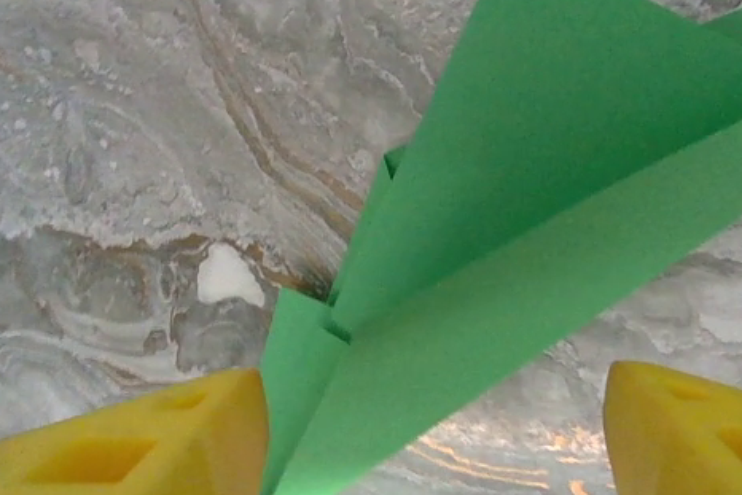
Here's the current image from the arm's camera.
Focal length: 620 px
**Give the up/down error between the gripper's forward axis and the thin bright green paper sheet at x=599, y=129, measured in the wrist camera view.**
2.3 centimeters up

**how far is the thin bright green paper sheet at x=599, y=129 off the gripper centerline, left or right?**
3.4 centimeters right

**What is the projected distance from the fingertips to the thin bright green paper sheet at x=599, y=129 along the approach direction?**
around 5.0 centimeters

